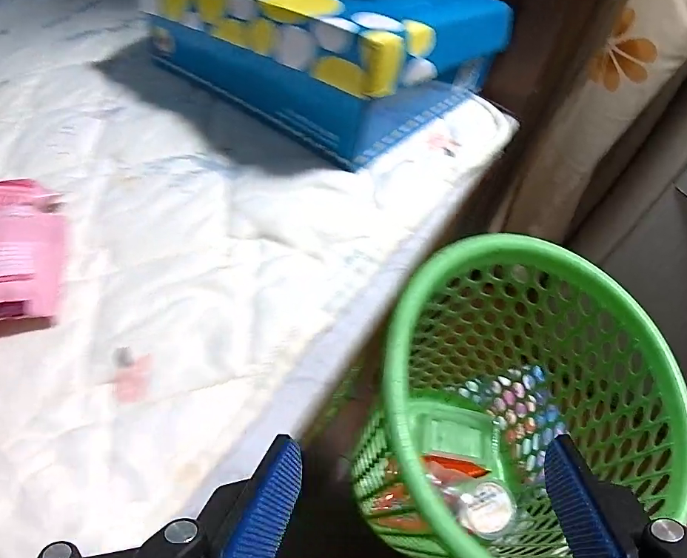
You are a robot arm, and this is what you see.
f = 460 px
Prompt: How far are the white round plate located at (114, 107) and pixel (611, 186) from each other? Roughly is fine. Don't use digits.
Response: Not in the image

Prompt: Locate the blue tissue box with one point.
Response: (332, 68)

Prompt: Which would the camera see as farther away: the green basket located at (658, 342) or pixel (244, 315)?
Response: The green basket located at (658, 342)

